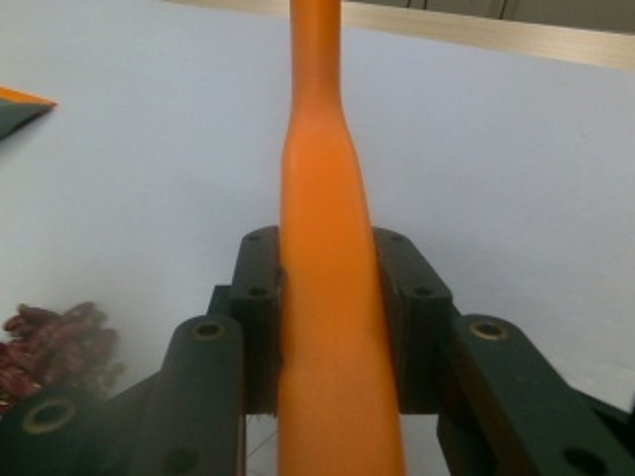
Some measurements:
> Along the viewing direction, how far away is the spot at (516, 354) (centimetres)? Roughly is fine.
7
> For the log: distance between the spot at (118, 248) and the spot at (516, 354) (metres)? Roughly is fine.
0.18
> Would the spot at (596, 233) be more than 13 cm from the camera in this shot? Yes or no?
yes
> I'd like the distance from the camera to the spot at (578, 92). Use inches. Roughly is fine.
11
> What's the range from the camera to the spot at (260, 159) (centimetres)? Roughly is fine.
24
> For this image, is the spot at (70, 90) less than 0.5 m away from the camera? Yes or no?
yes
